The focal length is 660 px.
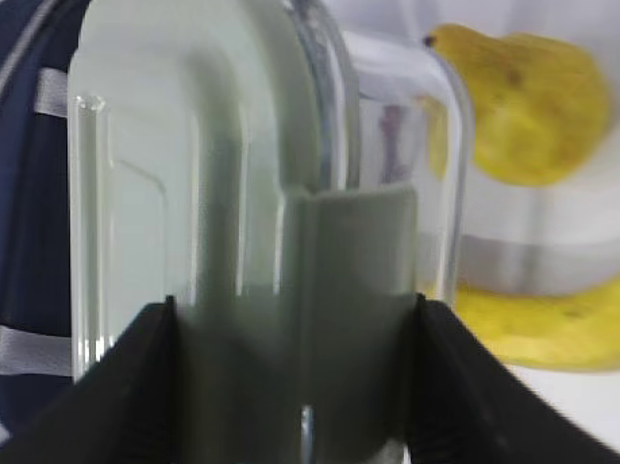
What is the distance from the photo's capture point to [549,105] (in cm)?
28.0

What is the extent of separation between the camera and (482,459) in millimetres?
76

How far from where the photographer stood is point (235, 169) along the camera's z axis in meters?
0.098

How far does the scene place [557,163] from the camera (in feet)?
0.950

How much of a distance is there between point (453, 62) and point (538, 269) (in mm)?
118

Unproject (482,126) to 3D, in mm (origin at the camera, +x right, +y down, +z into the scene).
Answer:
(76, -47, 293)

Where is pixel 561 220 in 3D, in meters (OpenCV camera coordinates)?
(0.123, -0.006, 0.328)

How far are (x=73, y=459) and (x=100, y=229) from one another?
0.261 ft

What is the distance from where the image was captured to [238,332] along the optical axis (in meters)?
0.101

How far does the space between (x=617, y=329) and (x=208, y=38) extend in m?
0.228

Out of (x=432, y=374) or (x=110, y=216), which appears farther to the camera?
(x=110, y=216)

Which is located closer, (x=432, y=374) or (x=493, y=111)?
(x=432, y=374)

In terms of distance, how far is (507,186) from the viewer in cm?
35.3

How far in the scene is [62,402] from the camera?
0.083 m

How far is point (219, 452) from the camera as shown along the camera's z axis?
108mm

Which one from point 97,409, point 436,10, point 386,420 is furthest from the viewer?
point 436,10

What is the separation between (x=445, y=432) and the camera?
9.2cm

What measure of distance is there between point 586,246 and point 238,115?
10.34 inches

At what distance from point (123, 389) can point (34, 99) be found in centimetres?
21.2

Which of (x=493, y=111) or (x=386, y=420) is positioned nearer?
(x=386, y=420)

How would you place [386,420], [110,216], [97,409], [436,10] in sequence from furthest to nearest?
[436,10] → [110,216] → [386,420] → [97,409]

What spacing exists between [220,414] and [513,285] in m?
0.267

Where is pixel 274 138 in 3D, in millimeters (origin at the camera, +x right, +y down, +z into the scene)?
(-5, -13, 93)
